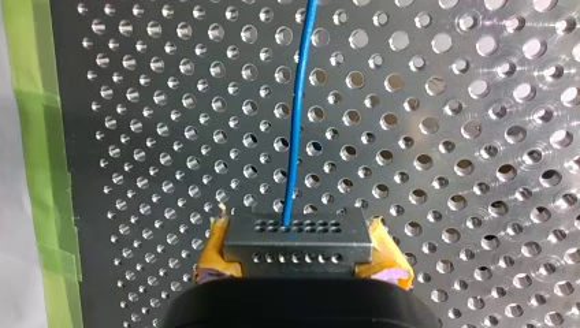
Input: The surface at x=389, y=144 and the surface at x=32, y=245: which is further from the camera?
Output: the surface at x=32, y=245
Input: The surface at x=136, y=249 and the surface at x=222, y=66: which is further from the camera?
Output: the surface at x=136, y=249
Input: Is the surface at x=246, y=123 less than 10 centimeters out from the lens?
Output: nope
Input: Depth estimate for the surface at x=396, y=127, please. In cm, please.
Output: 21.9 centimeters
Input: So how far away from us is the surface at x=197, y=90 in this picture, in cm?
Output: 24.8 centimeters
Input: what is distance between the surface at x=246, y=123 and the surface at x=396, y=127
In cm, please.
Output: 8.7 centimeters
